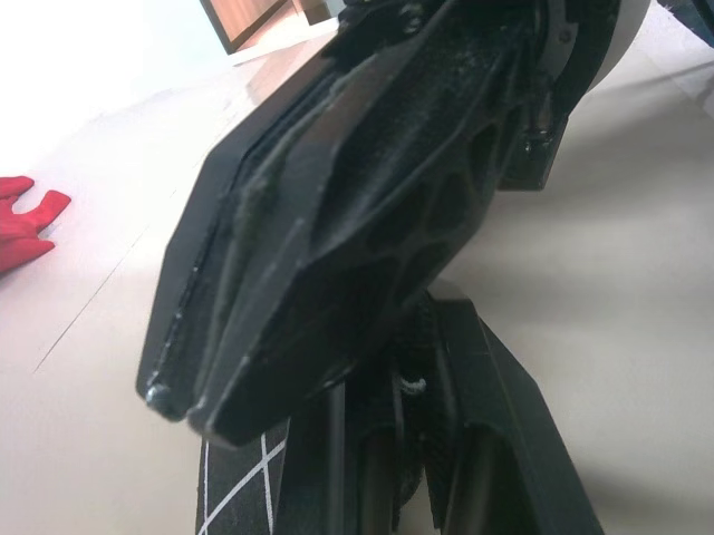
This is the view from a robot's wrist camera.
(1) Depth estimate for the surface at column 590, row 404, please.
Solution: about 13.2cm
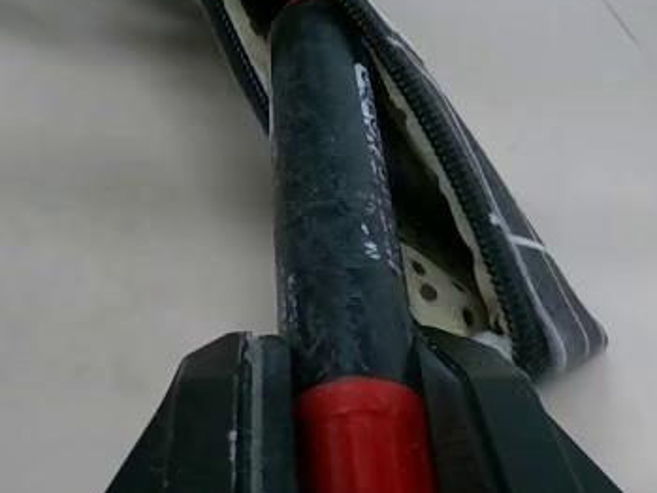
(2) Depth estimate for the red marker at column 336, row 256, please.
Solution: about 10.4cm
